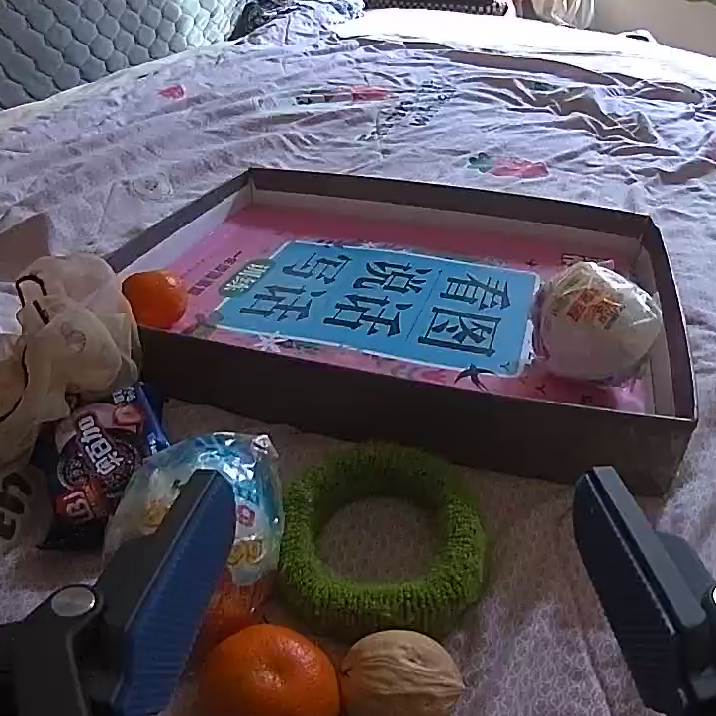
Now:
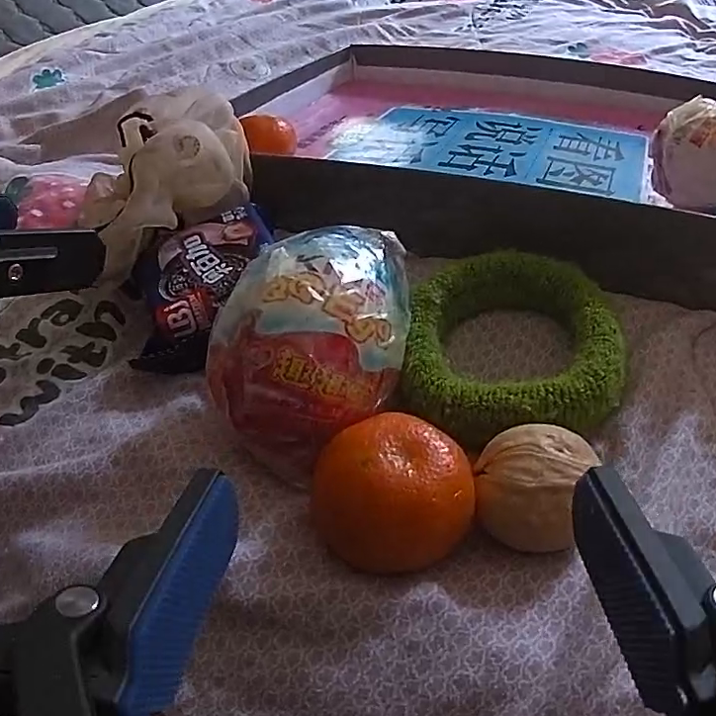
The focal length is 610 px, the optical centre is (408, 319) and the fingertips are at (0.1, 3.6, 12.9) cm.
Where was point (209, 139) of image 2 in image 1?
[96, 330]
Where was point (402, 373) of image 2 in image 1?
[277, 572]
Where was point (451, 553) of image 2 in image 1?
out of view
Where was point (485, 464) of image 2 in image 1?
[347, 668]
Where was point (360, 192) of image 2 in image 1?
[242, 371]
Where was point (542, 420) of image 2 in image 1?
[401, 626]
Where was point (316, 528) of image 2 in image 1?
out of view
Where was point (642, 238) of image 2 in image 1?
[512, 422]
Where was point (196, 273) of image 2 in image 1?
[90, 459]
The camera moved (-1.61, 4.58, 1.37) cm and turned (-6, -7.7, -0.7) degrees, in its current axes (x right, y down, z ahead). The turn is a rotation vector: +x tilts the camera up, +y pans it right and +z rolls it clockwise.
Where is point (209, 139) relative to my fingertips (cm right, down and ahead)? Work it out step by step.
Match in image 1: (96, 330)
Lens distortion: too large to triangulate
Depth ≈ 20.8 cm
Right of the camera ≈ -7.3 cm
Down from the camera ≈ -6.6 cm
Offset = (right, down, depth) - fingertips = (-7.3, -6.6, 20.8) - (0.1, 3.6, 12.9) = (-7.4, -10.2, 7.9) cm
Is that point where the fingertips would close? no
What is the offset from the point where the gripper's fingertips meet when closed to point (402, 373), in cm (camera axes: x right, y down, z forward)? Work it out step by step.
Match in image 1: (277, 572)
Lens distortion: too large to triangulate
Depth ≈ 18.1 cm
Right of the camera = (x - centre x) * depth / focal length = (402 - 408) * 18.1 / 610 = -0.2 cm
Down from the camera = (y - centre y) * depth / focal length = (373 - 319) * 18.1 / 610 = 1.6 cm
Offset = (right, down, depth) - fingertips = (-0.2, 1.6, 18.1) - (0.1, 3.6, 12.9) = (-0.3, -2.0, 5.2) cm
Is that point where the fingertips would close? no
